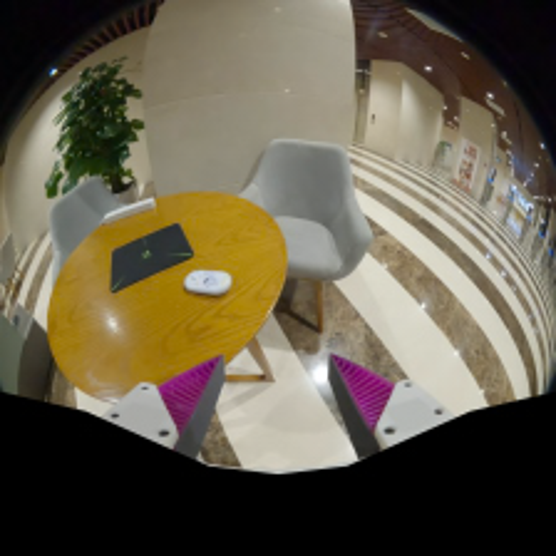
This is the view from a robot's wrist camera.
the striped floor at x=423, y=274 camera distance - 72.0 inches
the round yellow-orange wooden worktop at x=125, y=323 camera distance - 14.8 inches
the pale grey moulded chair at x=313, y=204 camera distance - 49.3 inches
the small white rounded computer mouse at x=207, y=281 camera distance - 17.5 inches
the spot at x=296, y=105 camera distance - 42.6 inches
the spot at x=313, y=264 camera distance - 39.7 inches
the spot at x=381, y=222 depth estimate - 96.8 inches
